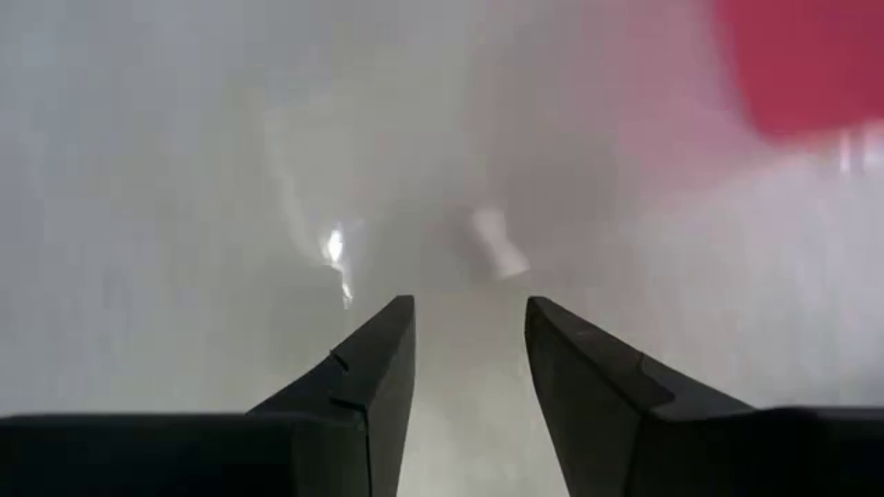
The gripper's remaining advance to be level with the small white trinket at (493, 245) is 5.5 cm.
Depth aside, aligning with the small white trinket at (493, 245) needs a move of 0.8 cm to the right and 0.1 cm up.
